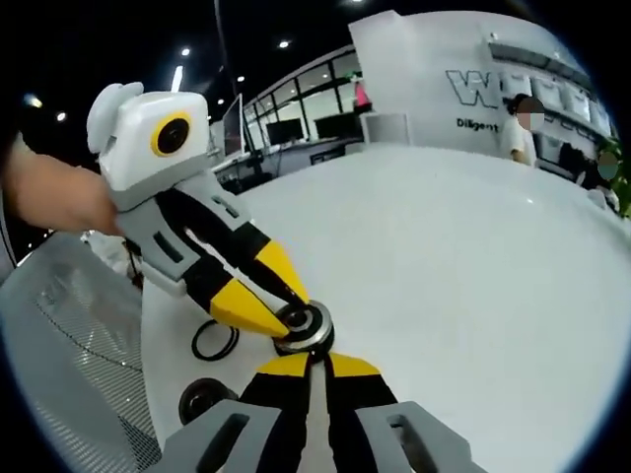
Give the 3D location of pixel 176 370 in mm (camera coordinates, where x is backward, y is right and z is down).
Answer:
(-123, -117, 99)

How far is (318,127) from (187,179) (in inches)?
127.94

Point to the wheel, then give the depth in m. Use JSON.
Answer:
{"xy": [303, 327], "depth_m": 0.124}

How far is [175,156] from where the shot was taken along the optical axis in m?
0.091

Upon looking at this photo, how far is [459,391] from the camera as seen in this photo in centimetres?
7.8

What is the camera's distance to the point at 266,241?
13.6cm

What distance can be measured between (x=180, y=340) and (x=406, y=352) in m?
0.189

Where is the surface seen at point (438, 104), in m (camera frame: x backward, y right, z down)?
(-1.477, 1.232, -1.496)

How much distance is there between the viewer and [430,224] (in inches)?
9.29

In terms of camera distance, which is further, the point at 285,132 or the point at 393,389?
the point at 285,132

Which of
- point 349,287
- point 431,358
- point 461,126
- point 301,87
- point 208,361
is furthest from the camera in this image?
point 301,87

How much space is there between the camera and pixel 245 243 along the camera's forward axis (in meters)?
0.129

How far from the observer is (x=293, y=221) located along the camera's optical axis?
12.68 inches

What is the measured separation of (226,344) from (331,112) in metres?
3.555

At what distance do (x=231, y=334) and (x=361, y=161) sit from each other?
0.693 metres

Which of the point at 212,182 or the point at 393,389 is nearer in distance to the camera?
the point at 393,389

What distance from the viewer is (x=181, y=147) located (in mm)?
92

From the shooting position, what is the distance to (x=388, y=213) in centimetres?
28.2
